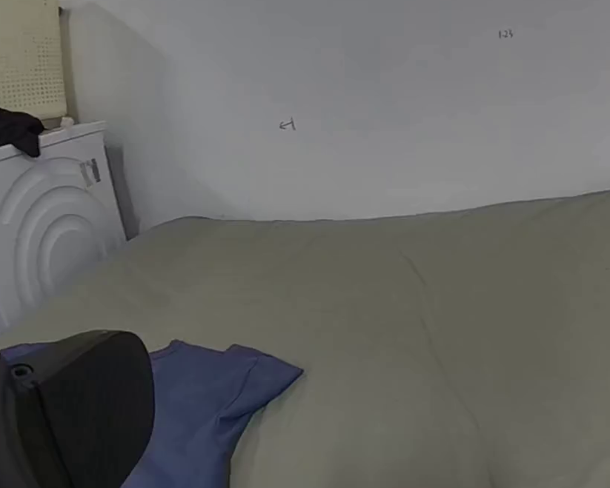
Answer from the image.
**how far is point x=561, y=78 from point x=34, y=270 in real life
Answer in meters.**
roughly 1.480 metres

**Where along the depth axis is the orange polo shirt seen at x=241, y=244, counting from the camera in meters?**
orange polo shirt not found

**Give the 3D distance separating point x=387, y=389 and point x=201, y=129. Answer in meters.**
roughly 1.007 metres

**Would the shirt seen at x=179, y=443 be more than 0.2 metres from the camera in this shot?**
yes

